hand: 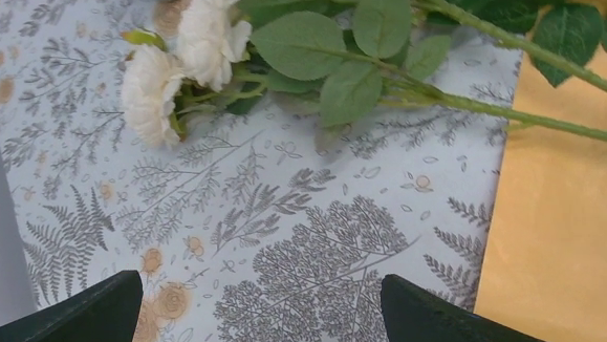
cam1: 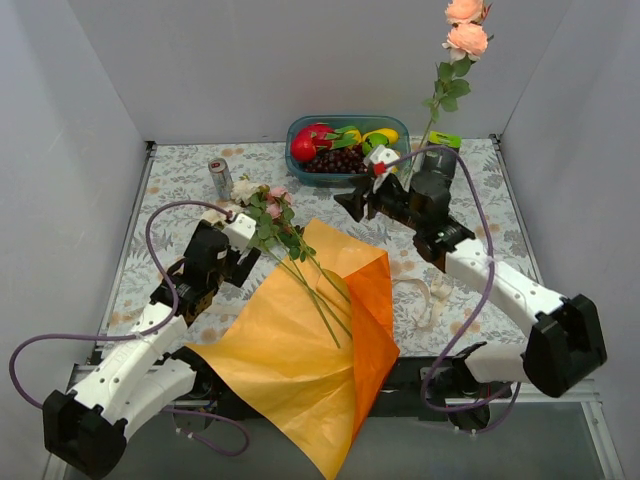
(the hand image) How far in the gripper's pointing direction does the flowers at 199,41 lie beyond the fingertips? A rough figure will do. Looks like 7 in.
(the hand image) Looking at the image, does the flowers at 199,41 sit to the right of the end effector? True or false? False
